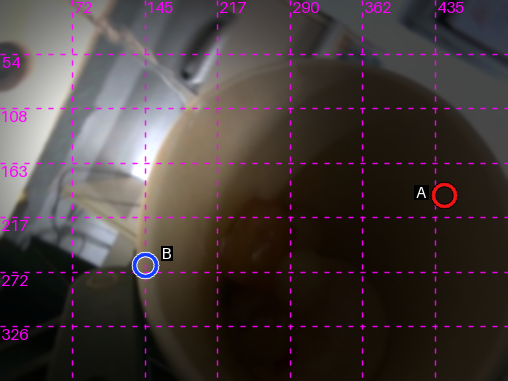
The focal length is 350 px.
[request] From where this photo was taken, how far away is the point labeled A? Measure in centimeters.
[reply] 8 centimetres
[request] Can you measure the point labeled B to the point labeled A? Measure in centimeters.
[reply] 7 centimetres
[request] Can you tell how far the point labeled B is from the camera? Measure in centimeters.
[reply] 7 centimetres
